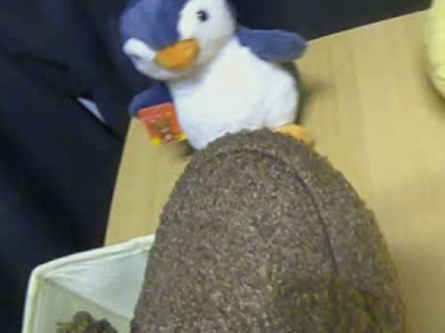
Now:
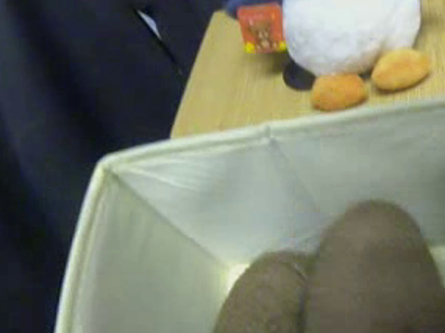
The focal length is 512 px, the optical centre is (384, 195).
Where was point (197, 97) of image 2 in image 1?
[126, 183]
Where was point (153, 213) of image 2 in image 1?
[84, 301]
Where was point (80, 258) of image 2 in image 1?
out of view
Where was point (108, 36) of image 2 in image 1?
[52, 124]
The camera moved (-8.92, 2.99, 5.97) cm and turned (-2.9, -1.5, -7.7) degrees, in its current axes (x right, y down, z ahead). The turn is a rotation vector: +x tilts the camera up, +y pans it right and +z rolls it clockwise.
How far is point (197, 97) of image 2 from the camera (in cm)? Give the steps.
Match in image 1: (126, 183)
Lens distortion: too large to triangulate
Depth ~ 50.1 cm
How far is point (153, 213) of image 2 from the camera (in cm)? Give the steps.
Match in image 1: (84, 301)
Lens distortion: too large to triangulate
Depth ~ 26.5 cm
